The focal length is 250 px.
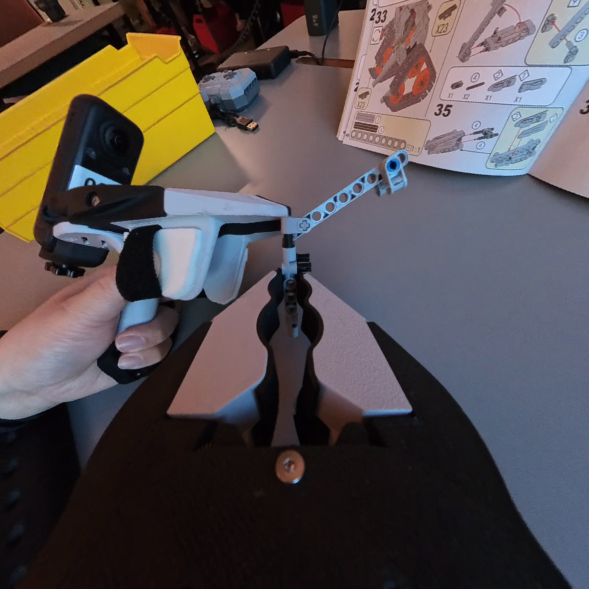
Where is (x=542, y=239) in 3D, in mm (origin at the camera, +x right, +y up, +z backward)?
(164, 36, -163)

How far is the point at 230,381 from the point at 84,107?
21.5 cm

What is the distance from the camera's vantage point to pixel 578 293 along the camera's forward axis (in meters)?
0.143

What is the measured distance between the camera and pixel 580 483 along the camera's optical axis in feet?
0.355

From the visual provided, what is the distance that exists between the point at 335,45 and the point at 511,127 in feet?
1.249

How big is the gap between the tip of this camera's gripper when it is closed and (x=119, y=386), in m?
0.170

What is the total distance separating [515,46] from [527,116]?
4.0 centimetres

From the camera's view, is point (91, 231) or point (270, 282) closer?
point (270, 282)

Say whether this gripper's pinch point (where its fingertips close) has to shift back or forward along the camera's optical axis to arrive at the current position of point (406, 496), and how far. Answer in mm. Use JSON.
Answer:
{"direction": "back", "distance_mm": 107}

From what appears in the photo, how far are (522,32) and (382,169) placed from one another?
0.442 feet

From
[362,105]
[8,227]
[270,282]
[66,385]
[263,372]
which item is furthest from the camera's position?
[8,227]

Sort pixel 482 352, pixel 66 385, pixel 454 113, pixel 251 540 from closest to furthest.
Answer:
pixel 251 540
pixel 482 352
pixel 66 385
pixel 454 113

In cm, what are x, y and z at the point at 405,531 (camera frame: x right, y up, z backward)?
(1.9, -4.0, -4.2)

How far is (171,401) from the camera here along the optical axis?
0.067 meters

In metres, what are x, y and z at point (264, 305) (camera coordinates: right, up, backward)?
(-0.013, -0.005, -0.103)

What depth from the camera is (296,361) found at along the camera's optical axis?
170 millimetres

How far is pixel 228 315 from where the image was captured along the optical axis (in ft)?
0.322

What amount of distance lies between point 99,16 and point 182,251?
1531 mm

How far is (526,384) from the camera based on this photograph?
130 mm

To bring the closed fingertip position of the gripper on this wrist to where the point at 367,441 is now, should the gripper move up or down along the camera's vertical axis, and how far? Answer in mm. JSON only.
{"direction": "down", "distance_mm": 47}

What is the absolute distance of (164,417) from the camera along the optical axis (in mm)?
63

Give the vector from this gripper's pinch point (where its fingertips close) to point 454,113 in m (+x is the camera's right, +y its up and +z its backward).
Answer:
(0.120, 0.121, -0.030)

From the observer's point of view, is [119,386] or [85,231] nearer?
[85,231]

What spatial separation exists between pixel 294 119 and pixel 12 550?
0.448 m

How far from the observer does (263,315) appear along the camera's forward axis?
0.099m

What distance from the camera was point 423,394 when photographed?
6.8 centimetres
